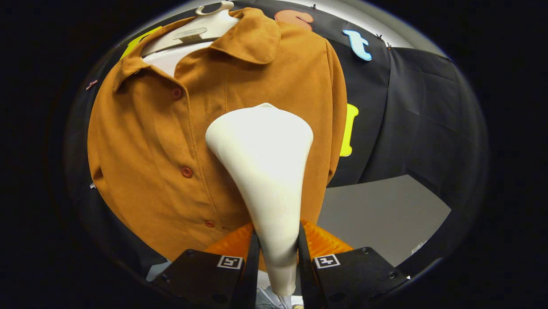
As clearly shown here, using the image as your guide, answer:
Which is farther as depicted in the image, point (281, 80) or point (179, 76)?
point (281, 80)

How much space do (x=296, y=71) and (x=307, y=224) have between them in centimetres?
17.7

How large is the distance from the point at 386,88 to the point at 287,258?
1.111 meters

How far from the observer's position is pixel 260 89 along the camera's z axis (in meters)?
0.127

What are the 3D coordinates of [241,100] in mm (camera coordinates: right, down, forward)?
(-30, -58, 126)

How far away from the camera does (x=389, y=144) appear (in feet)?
2.461

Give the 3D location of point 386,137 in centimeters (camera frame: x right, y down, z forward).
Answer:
(74.6, -13.8, 76.0)

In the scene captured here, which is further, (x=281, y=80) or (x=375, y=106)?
(x=375, y=106)

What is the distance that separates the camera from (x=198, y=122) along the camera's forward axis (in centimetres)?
12.2

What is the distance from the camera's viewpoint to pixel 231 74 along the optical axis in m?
0.111

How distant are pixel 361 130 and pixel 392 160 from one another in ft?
1.165

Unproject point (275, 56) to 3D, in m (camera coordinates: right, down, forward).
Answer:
(0.001, -0.115, 0.116)

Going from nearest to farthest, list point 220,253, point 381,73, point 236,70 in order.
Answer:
point 220,253, point 236,70, point 381,73

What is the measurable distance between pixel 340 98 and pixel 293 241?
204 millimetres

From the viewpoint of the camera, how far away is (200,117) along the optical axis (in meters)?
0.121

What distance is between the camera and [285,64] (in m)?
0.124

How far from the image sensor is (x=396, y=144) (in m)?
0.714

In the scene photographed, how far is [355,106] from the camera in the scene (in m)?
0.657

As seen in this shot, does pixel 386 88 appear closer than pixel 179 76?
No

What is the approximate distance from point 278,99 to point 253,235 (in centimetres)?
14.5

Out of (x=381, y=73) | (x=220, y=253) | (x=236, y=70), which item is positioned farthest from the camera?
(x=381, y=73)

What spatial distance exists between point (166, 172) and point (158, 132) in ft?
0.168

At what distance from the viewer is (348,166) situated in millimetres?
817
